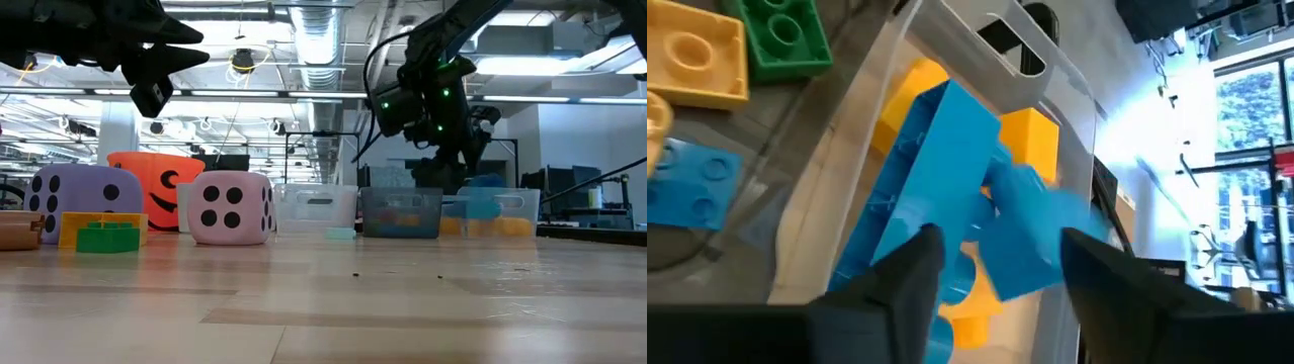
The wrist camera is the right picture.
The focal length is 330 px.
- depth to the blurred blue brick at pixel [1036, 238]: 6 inches
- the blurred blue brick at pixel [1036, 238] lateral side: right
